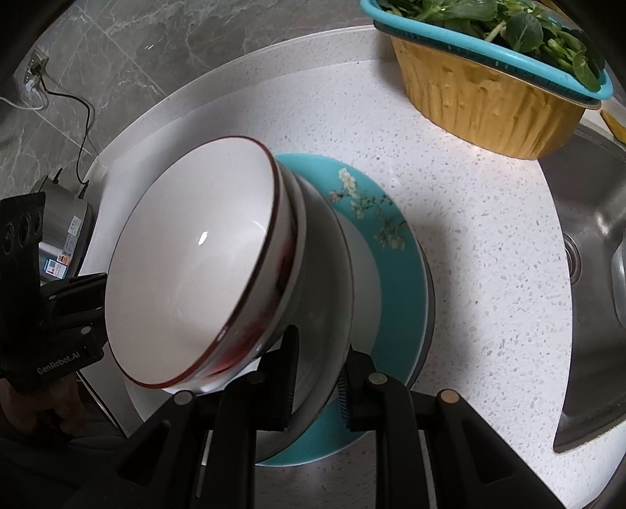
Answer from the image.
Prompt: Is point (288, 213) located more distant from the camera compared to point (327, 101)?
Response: No.

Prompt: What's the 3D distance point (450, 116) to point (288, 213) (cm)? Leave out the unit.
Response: 21

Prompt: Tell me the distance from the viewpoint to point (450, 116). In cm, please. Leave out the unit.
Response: 17

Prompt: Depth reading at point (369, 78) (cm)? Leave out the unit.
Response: 25

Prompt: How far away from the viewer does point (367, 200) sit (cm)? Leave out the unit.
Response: 13

